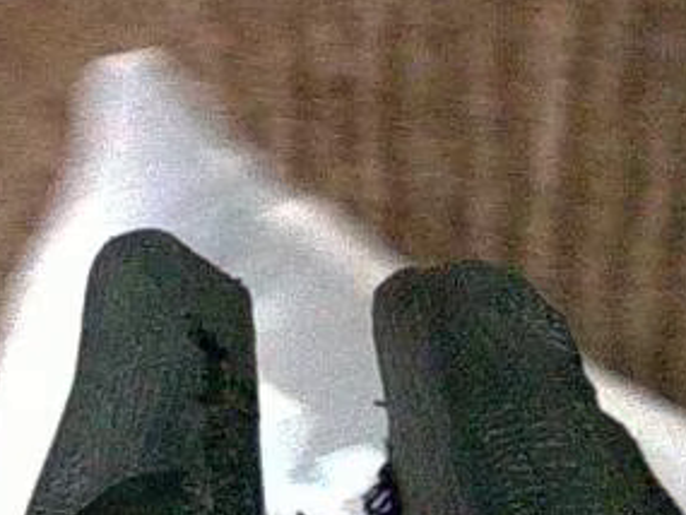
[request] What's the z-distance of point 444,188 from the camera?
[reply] 54.2 centimetres
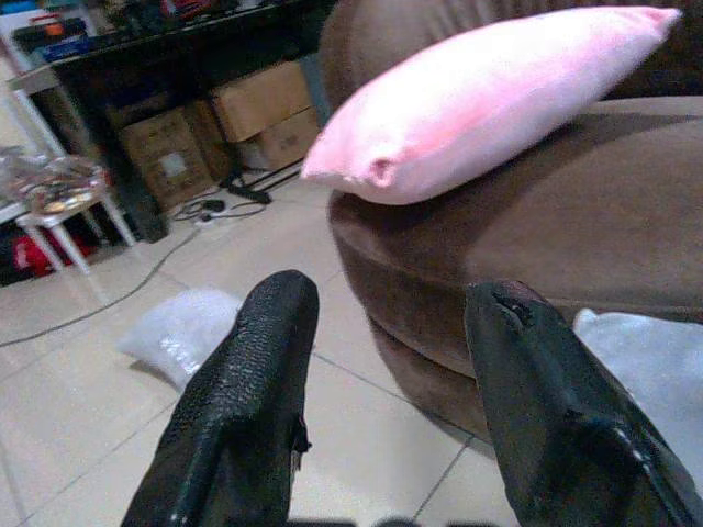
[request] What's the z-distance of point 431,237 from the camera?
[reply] 50.5 centimetres
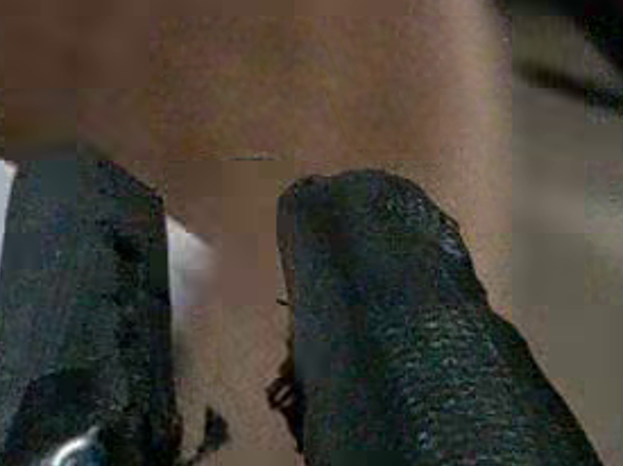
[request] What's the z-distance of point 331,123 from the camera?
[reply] 40.0 centimetres
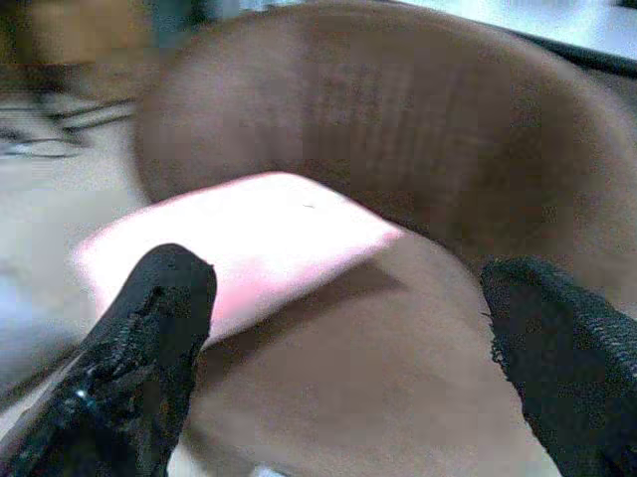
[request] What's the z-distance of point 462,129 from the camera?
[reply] 70.7 centimetres
